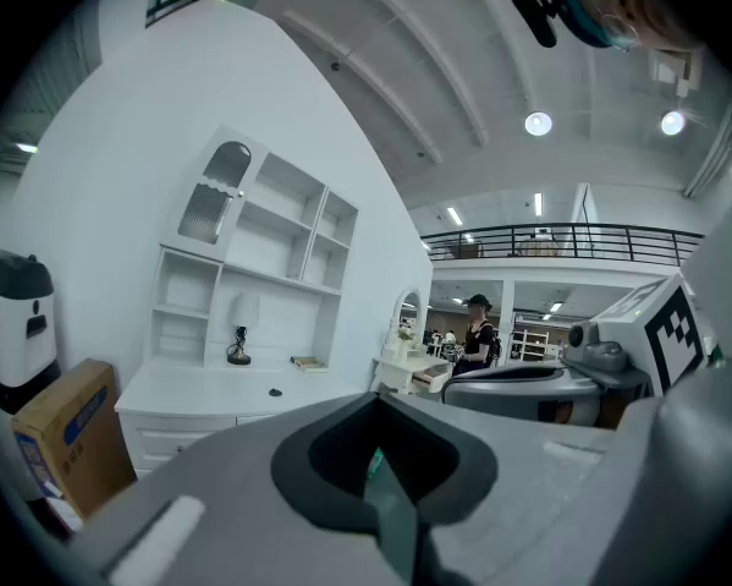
| 3D dist pixel (366, 187) to pixel (323, 242) (feet) | 2.7 |
| 3D dist pixel (340, 258) to pixel (413, 273) (feet) | 4.0 |
| 3D dist pixel (401, 270) to pixel (335, 417) (feet) | 6.7 |
| range delta pixel (366, 187) minus pixel (335, 417) (feet) | 5.1 |
| pixel (413, 273) distance to camera (feet) | 7.3 |
| measured depth of pixel (401, 270) (feet) | 6.7 |
| proximity winner pixel (323, 242) vs pixel (407, 261) | pixel (323, 242) |
| lens-to-pixel (340, 258) distance (feet) | 4.1 |
